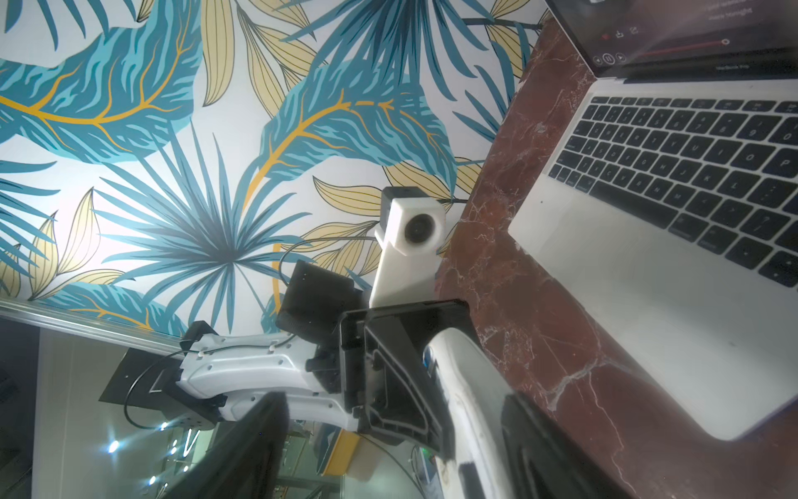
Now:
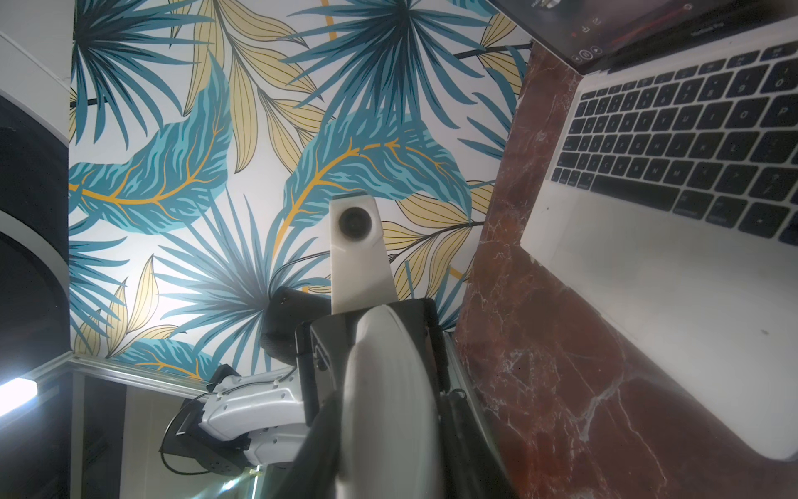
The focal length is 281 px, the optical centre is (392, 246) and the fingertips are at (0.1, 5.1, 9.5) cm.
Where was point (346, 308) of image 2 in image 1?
[386, 303]
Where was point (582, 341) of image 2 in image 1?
[560, 327]
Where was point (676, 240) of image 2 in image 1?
[667, 256]
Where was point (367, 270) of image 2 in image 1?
[415, 271]
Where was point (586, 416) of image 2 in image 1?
[556, 390]
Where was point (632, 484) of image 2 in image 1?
[593, 447]
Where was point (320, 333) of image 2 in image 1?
[380, 336]
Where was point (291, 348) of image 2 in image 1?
[313, 326]
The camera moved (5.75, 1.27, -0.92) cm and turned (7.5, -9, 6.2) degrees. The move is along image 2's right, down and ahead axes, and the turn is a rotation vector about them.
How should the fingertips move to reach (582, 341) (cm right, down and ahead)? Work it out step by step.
Match in image 1: (560, 327)
Lens distortion: small
Without the rotation = (560, 327) rotated by (-7.5, 9, -6.2) degrees = (649, 357)
Parallax in x = 649 − 582 = 67 px
Pixels from centre = 649 − 392 = 257 px
Depth = (focal length × move right − pixels from centre × move ahead) / parallax = (281 × 5.75 − 257 × (-0.92)) / 67 = (1615.75 − (-236.44)) / 67 = 1852.19 / 67 = 27.6 cm
Right of the camera ≈ 18.7 cm
Down from the camera ≈ 8.7 cm
From the fingertips = (right, down, depth) − fingertips = (18.7, 8.7, 27.6) − (0.1, 5.1, 9.5) = (18.6, 3.6, 18.1) cm
Would the fingertips close on that exact spot? no
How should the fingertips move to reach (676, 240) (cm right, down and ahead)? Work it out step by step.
Match in image 1: (667, 256)
Lens distortion: small
Without the rotation = (667, 256) rotated by (-7.5, 9, -6.2) degrees = (774, 260)
Parallax in x = 774 − 676 = 98 px
Pixels from centre = 774 − 392 = 382 px
Depth = (focal length × move right − pixels from centre × move ahead) / parallax = (281 × 5.75 − 382 × (-0.92)) / 98 = (1615.75 − (-351.44)) / 98 = 1967.19 / 98 = 20.1 cm
Right of the camera ≈ 20.5 cm
Down from the camera ≈ -0.3 cm
From the fingertips = (right, down, depth) − fingertips = (20.5, -0.3, 20.1) − (0.1, 5.1, 9.5) = (20.4, -5.4, 10.6) cm
Would the fingertips close on that exact spot? no
